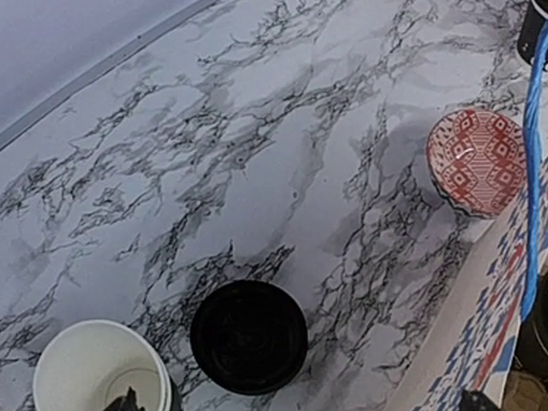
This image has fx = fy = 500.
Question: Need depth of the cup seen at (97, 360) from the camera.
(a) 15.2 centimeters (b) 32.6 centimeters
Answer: b

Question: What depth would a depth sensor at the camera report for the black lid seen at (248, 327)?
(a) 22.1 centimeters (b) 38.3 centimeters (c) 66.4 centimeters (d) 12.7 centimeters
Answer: b

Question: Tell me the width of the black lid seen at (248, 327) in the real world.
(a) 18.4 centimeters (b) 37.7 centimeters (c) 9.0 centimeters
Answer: c

